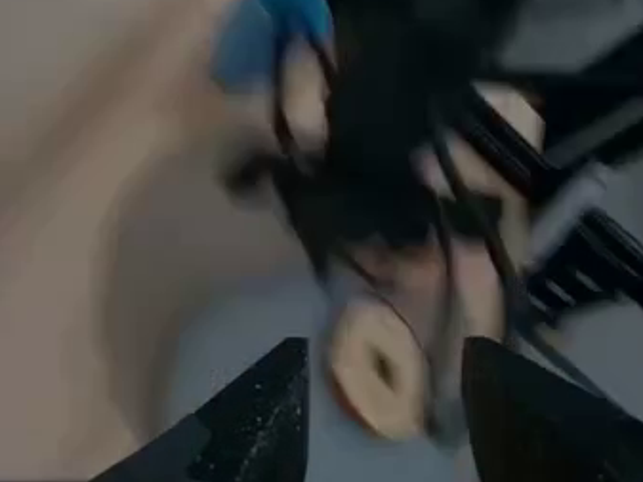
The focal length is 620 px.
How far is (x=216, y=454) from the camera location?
0.208 ft

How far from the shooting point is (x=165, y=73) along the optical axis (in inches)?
21.28

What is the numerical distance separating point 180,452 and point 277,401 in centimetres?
1.6

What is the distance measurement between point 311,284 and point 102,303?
0.179 metres

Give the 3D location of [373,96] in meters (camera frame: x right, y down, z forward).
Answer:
(0.024, -0.068, 0.293)

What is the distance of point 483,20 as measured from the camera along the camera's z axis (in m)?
0.305

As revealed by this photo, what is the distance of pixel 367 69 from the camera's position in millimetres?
289

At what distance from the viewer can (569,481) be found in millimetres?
66

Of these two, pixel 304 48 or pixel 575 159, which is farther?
pixel 575 159

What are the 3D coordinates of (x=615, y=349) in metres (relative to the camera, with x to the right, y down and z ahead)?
(1.174, 0.435, 2.420)

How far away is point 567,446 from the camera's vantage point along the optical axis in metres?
0.066

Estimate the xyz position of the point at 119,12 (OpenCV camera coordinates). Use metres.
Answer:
(-0.173, -0.196, 0.539)

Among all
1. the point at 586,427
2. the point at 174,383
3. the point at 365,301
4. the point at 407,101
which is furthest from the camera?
the point at 365,301

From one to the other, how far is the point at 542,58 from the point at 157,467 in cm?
326.6

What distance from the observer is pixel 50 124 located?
1.501 ft

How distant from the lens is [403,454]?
51.2 cm

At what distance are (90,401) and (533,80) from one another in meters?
0.569

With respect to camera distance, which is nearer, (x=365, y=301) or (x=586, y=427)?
(x=586, y=427)

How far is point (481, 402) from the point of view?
91 mm

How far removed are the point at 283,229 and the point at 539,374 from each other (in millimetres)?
467

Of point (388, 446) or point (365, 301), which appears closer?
point (388, 446)

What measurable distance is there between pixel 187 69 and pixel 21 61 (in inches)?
5.52

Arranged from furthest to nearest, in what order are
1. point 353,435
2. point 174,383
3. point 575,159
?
point 575,159, point 353,435, point 174,383
